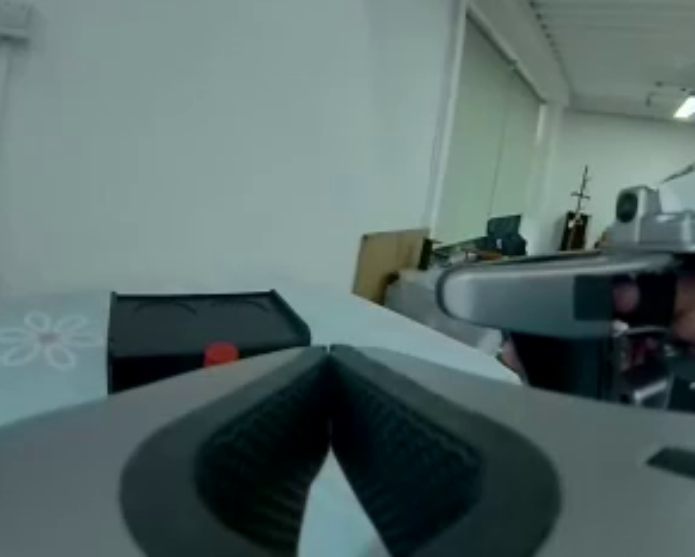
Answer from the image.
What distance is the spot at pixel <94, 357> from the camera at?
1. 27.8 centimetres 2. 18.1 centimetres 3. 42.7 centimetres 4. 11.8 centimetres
3.
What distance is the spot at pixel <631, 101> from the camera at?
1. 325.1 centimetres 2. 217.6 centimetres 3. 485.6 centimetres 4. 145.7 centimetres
1.
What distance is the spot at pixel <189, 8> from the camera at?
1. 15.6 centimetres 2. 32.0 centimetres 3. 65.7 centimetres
3.
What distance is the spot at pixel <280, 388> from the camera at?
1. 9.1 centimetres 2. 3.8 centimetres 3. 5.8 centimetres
1.
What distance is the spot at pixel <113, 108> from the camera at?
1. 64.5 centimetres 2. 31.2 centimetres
1.
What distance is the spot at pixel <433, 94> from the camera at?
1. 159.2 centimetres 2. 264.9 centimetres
1.
